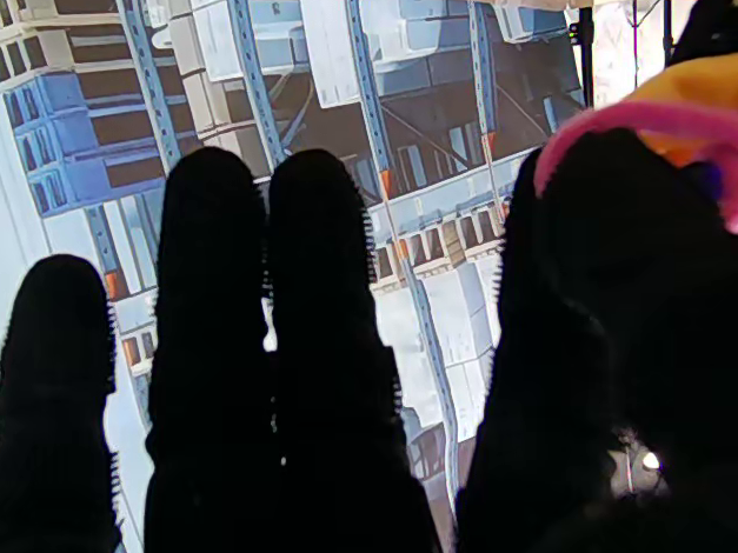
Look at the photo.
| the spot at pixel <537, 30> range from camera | 0.938 meters |
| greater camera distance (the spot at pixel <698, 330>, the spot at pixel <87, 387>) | the spot at pixel <87, 387> |
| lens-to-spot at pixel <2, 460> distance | 0.099 meters |
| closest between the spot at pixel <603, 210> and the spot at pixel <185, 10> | the spot at pixel <603, 210> |
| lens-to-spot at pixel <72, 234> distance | 0.412 meters |
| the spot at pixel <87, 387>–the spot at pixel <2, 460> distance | 0.016 meters |
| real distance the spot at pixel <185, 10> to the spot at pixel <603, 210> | 0.473 meters |
